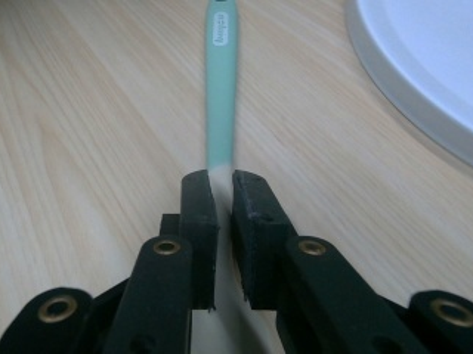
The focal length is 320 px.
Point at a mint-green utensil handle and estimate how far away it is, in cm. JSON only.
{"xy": [222, 33], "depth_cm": 14.5}
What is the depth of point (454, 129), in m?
0.113
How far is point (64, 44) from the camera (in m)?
0.166
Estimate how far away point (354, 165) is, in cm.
12.0
